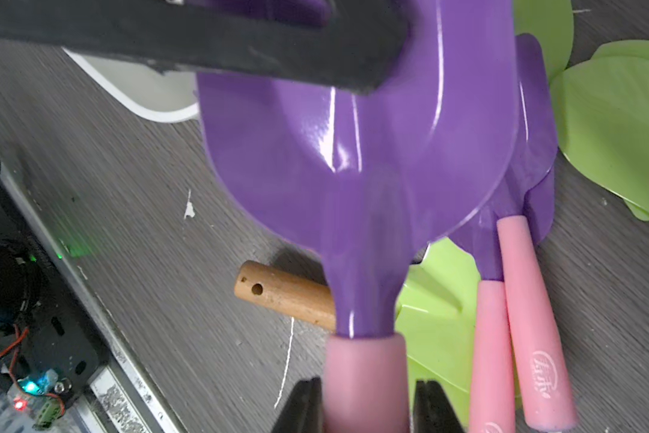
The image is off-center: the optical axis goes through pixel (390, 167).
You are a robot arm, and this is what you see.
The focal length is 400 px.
Report the vector from the camera to the purple shovel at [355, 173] as three numbers in centimetres, with axes x right, y down, z forward.
(-0.5, 0.1, 9.2)
x, y, z in centimetres of the pink handle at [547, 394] relative to the camera (x right, y down, z forward)?
(8.4, 10.3, 19.9)
